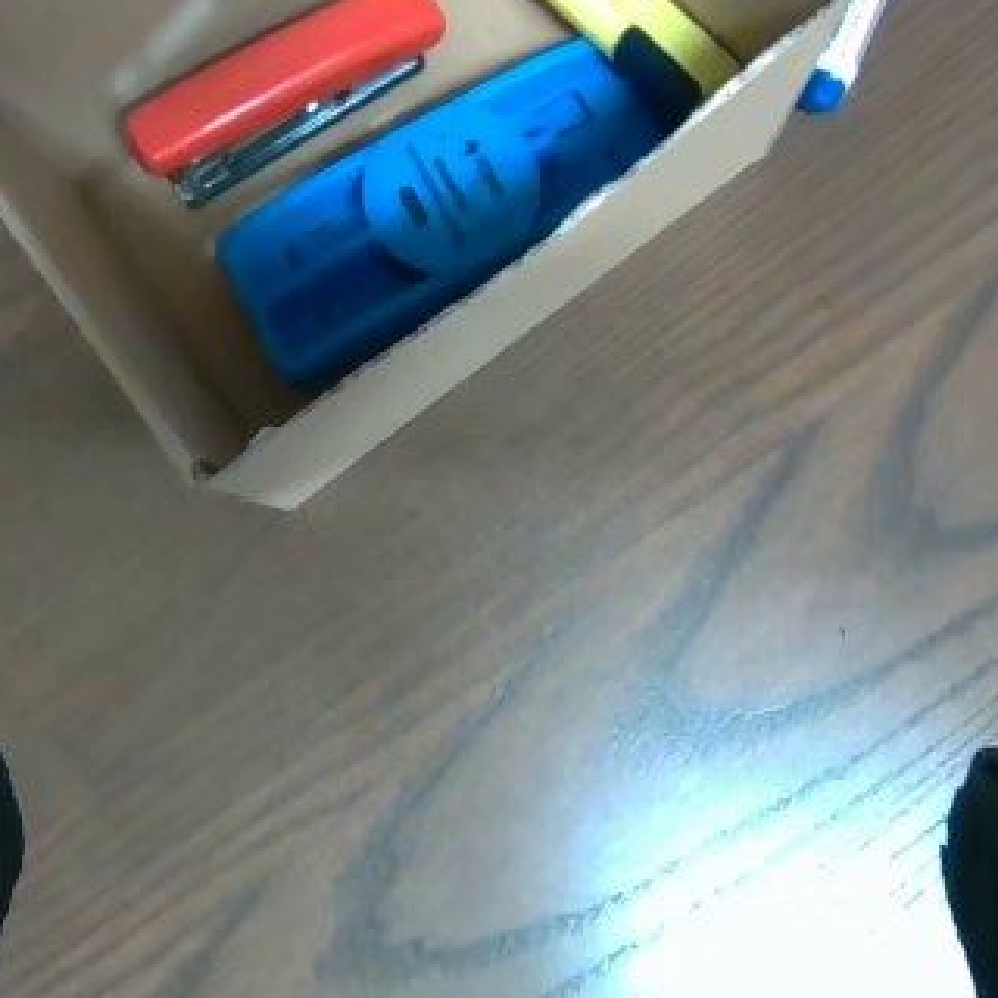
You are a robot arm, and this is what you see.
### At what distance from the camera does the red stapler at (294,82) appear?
30.3 centimeters

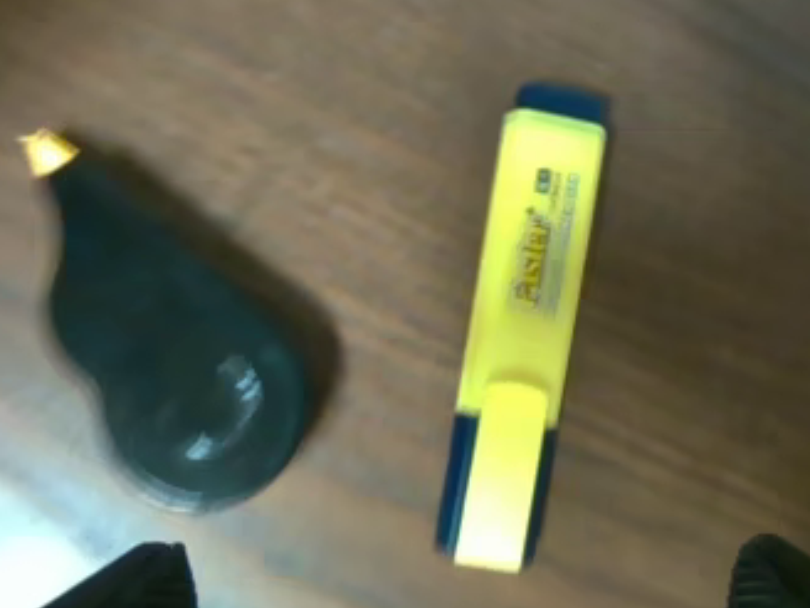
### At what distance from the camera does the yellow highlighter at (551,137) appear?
19.6 centimeters

